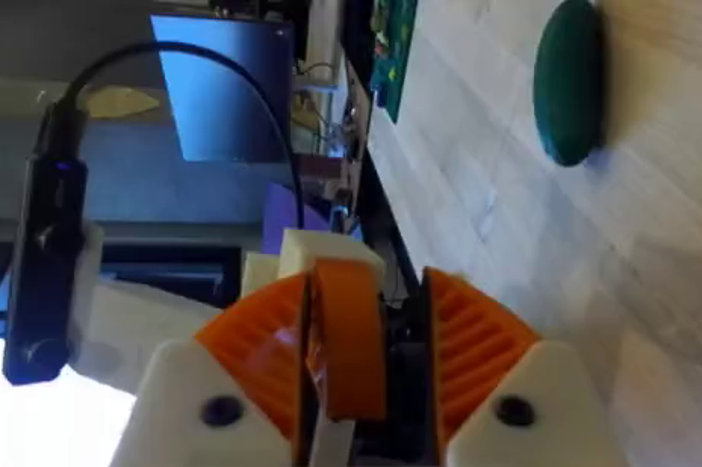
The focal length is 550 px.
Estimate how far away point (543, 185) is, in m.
0.354
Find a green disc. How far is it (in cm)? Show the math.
Pixel: (569, 67)
Endpoints: (534, 83), (602, 83)
Span in pixels = 602 − 534 = 68 px
True span ≈ 3.4 cm
Depth = focal length × true span / span in pixels = 550 × 3.4 / 68 = 27.5 cm
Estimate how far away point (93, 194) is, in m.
2.816
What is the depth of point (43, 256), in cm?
28.9
